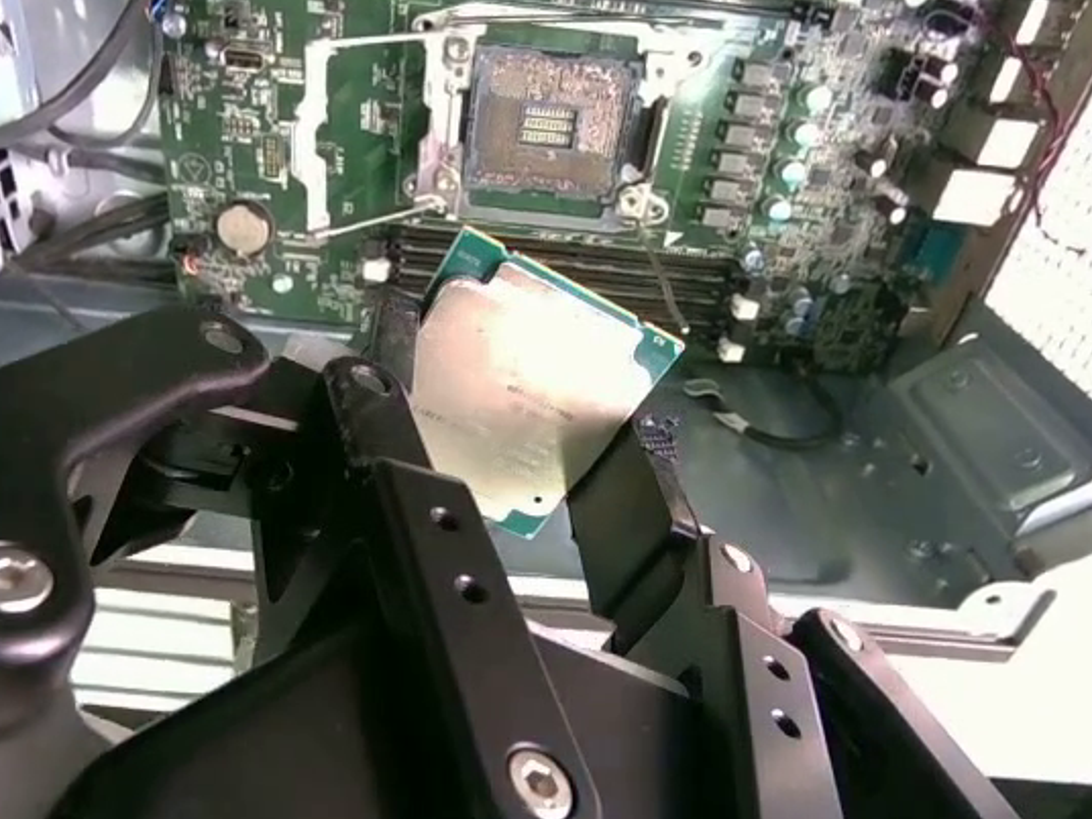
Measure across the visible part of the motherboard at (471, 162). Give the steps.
Physical span ≈ 30.8 cm
Opposite edges: (168, 162), (1033, 162)
Span in pixels = 1033 − 168 = 865 px
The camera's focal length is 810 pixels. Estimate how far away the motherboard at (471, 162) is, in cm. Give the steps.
Depth = focal length × physical span / span in pixels = 810 × 30.8 / 865 = 28.8 cm
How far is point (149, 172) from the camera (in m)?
0.324
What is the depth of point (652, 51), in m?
0.276
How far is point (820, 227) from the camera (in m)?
0.315
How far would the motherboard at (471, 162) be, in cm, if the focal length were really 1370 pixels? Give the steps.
Depth = focal length × physical span / span in pixels = 1370 × 30.8 / 865 = 48.8 cm
